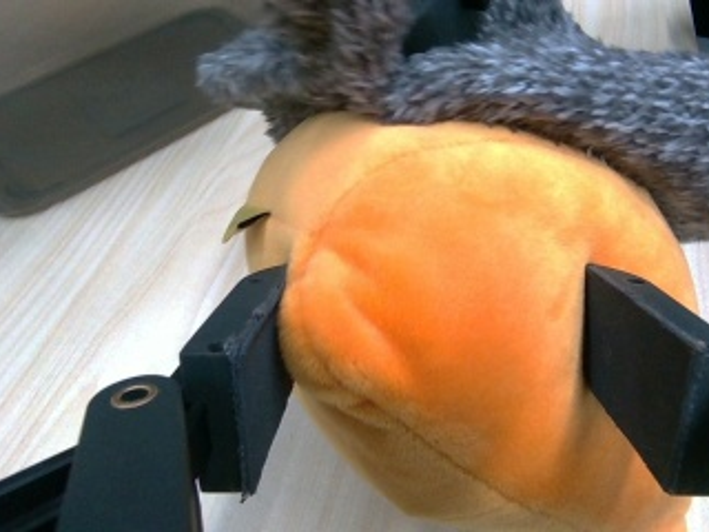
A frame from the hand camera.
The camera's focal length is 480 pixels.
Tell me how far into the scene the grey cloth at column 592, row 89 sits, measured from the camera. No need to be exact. 9 centimetres from the camera.
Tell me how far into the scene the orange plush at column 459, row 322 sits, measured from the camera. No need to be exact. 8 centimetres from the camera.
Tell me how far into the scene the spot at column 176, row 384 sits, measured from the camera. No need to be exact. 7 centimetres from the camera.
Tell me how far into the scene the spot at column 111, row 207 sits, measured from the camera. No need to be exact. 26 centimetres from the camera.
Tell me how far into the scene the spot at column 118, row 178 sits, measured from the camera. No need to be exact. 27 centimetres from the camera.
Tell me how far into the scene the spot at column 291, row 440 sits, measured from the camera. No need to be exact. 18 centimetres from the camera.
